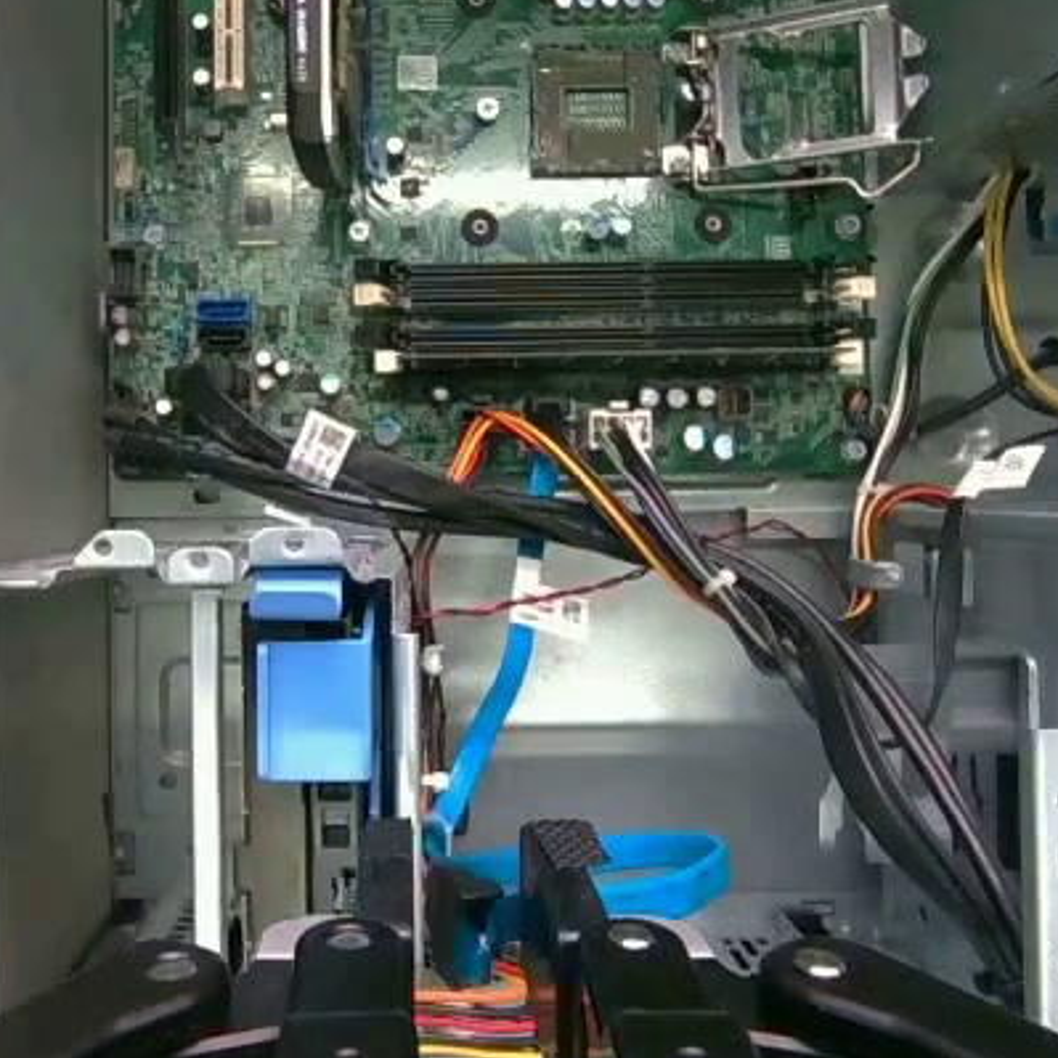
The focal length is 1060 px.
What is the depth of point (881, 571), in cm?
30.6
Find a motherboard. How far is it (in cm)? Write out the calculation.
Location: (483, 96)
Opposite edges: (113, 134), (874, 149)
Span in pixels = sqrt((874 - 113)^2 + (149 - 134)^2) = 761 px
Actual span: about 24.0 cm
Distance = focal length * actual span / span in pixels = 1060 * 24.0 / 761 = 33.4 cm
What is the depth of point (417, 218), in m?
0.343
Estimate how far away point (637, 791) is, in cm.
35.4
